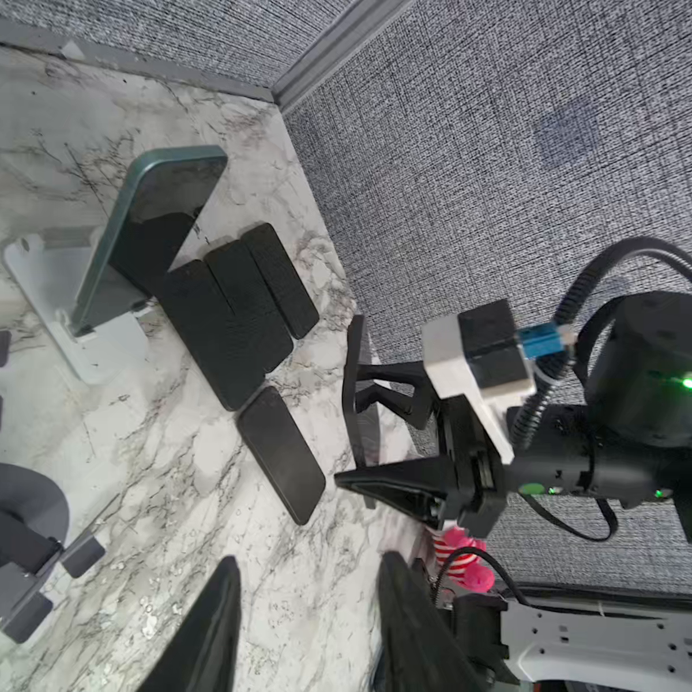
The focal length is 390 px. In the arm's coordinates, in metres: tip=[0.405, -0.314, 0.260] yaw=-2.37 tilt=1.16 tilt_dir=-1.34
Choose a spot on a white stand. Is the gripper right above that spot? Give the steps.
White stand: at (97, 353)
Spot straight below the gripper: (25, 567)
Gap right in the picture ≈ 0.026 m
Gap up in the picture ≈ 0.140 m
Picture right, in the arm's axes = (cos(yaw), sin(yaw)) = (cos(-2.37), sin(-2.37)) = (-0.717, -0.697)
Picture up, in the arm's axes = (-sin(yaw), cos(yaw)) = (0.697, -0.717)
Move = gap right × picture right + gap up × picture up = 0.026 × (-0.717, -0.697) + 0.140 × (0.697, -0.717) = (0.079, -0.119) m
New position = tip + move = (0.405, -0.314) + (0.079, -0.119) = (0.484, -0.433) m
Distance to move = √(0.079² + (-0.119)²) = 0.143 m
Lined up (within 0.02 m)? 0.143 ≥ 0.02, so no
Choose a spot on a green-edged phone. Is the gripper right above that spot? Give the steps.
Green-edged phone: at (146, 240)
Spot straight below the gripper: (25, 567)
Gap right in the picture ≈ 0.000 m
Gap up in the picture ≈ 0.170 m
Picture right, in the arm's axes = (cos(yaw), sin(yaw)) = (cos(-2.37), sin(-2.37)) = (-0.717, -0.697)
Picture up, in the arm's axes = (-sin(yaw), cos(yaw)) = (0.697, -0.717)
Move = gap right × picture right + gap up × picture up = 0.000 × (-0.717, -0.697) + 0.170 × (0.697, -0.717) = (0.118, -0.122) m
New position = tip + move = (0.405, -0.314) + (0.118, -0.122) = (0.523, -0.436) m
Distance to move = √(0.118² + (-0.122)²) = 0.170 m
Lined up (within 0.02 m)? 0.170 ≥ 0.02, so no
